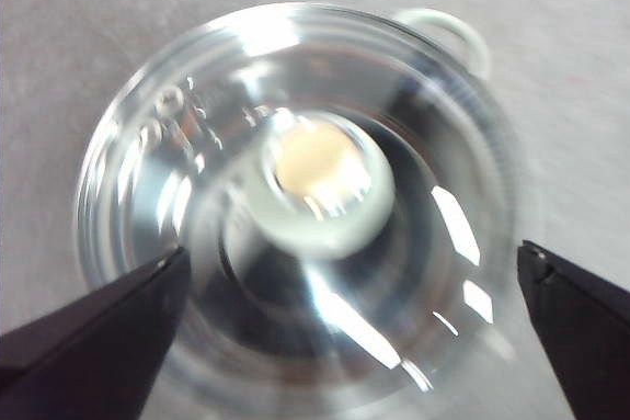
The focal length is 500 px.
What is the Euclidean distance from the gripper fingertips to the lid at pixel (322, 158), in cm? 9.4 cm away.
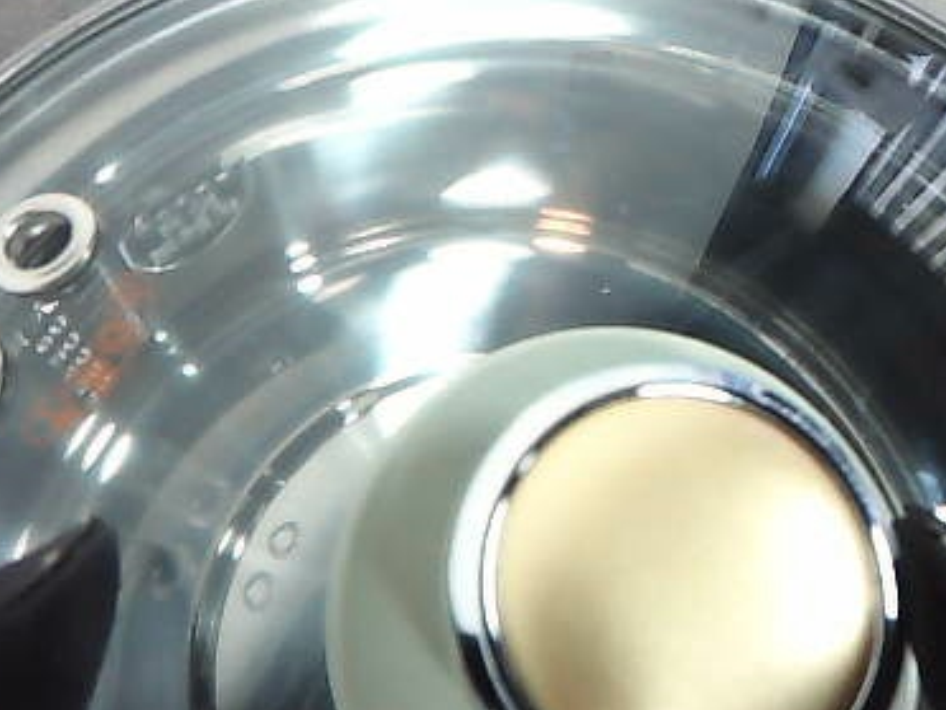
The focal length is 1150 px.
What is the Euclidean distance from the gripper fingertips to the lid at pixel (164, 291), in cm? 9.8 cm away.
